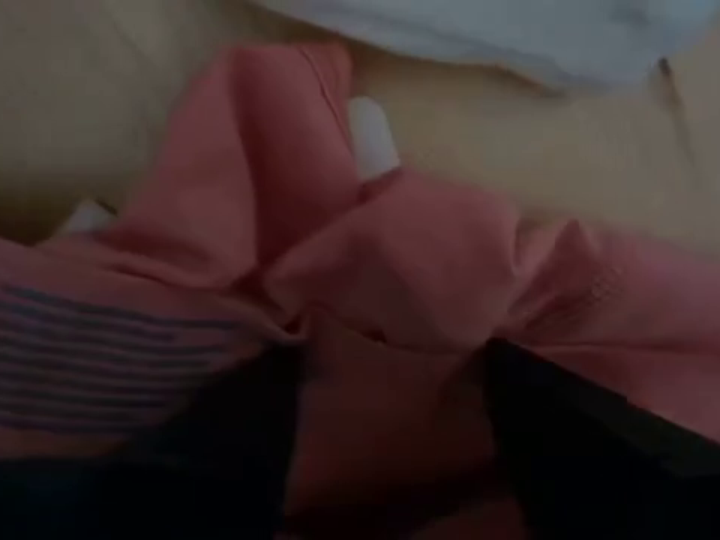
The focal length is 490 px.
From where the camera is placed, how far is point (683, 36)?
9.3cm

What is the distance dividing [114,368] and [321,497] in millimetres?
52

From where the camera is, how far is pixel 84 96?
8.6 cm

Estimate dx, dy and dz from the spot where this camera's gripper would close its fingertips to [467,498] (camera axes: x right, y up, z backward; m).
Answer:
(0.018, -0.033, -0.002)

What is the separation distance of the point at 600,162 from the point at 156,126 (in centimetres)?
8.8

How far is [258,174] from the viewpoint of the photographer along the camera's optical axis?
0.08 meters

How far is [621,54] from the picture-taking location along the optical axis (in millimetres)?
93

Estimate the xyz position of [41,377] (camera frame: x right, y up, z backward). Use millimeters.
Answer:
(-57, -19, -83)

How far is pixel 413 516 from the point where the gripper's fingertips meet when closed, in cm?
3.9

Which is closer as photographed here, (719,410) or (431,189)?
(431,189)

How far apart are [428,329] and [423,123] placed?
0.04m

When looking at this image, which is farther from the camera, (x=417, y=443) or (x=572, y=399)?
(x=417, y=443)

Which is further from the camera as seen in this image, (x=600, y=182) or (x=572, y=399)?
(x=600, y=182)

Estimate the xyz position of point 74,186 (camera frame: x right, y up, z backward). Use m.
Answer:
(-0.055, 0.016, -0.091)

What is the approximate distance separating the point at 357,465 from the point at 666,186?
88 millimetres

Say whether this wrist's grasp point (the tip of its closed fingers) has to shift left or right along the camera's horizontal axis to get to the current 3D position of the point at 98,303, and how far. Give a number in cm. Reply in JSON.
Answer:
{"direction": "left", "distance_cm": 5.1}

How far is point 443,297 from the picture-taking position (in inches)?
3.54

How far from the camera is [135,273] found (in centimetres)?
8.2

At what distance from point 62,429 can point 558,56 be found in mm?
116

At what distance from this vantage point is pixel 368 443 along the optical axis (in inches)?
3.98

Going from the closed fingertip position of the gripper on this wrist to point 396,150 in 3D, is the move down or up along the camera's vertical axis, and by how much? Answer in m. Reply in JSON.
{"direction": "up", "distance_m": 0.042}

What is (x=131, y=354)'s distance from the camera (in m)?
0.09

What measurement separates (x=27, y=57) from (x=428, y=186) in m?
0.07

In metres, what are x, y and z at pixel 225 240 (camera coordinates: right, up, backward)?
(-0.023, 0.005, -0.083)

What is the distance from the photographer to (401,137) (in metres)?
0.09
